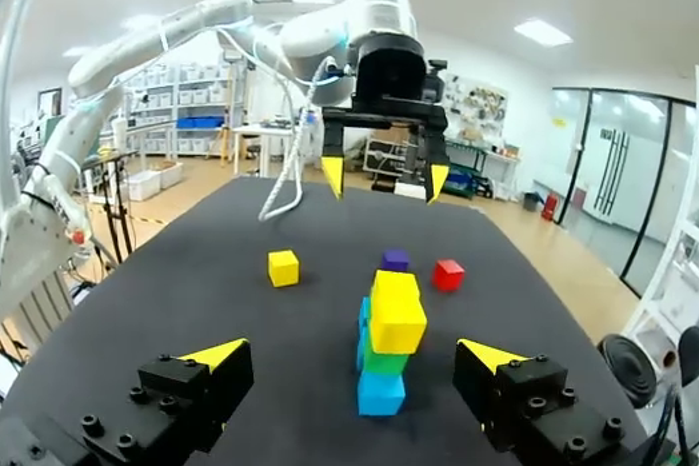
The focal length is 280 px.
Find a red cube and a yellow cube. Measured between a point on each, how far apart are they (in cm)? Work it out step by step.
Red cube: pixel (448, 275), depth ≈ 36.0 cm
Yellow cube: pixel (282, 261), depth ≈ 32.1 cm
Offset across the image ≈ 20.9 cm
Depth offset = 36.0 - 32.1 = 3.9 cm
Total distance = √(offset across the image² + depth offset²) = √(20.9² + 3.9²) = 21.3 cm
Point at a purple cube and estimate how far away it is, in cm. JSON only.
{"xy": [395, 261], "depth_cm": 36.4}
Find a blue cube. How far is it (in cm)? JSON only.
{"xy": [379, 391], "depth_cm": 18.5}
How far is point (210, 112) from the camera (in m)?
3.818
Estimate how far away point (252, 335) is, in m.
0.247
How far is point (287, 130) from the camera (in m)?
2.222
